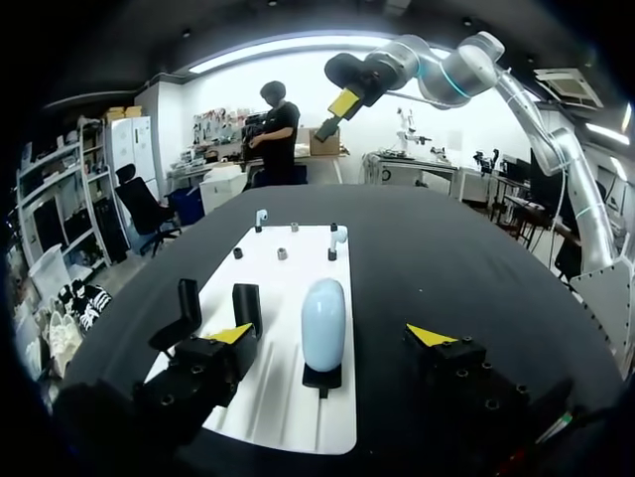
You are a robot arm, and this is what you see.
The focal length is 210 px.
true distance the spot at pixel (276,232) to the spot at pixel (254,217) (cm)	12
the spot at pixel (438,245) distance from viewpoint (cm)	29
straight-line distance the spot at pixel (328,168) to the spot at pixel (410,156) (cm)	123
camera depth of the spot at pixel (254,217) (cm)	41
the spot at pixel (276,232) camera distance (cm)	32
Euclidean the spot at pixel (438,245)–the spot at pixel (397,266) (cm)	10
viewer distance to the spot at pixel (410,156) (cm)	216
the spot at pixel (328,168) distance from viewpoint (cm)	293
